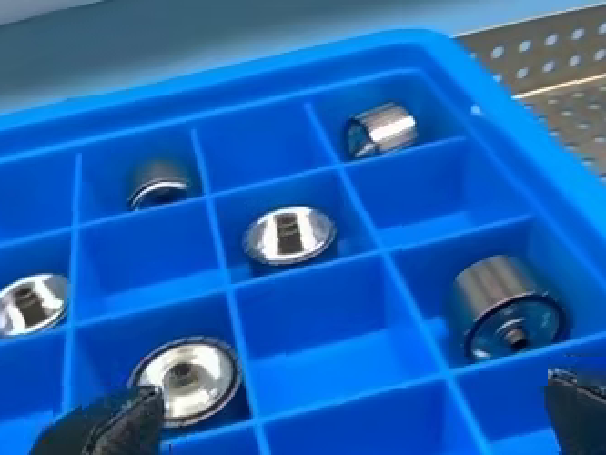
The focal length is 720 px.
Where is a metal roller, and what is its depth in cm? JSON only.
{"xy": [501, 312], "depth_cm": 22.3}
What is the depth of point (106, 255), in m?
0.29
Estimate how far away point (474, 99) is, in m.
0.28
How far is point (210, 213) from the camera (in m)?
0.28
